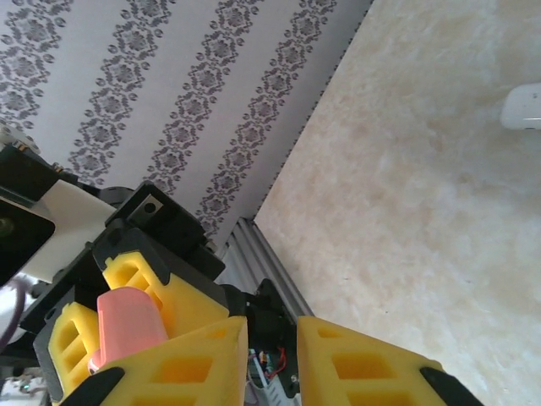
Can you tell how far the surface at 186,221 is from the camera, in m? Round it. 0.19 meters
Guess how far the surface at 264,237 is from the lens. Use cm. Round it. 67 centimeters
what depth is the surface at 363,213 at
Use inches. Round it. 19 inches
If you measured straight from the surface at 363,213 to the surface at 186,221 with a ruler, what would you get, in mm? 330 millimeters
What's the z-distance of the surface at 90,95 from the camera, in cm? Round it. 58 centimeters
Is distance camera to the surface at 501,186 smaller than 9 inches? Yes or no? no
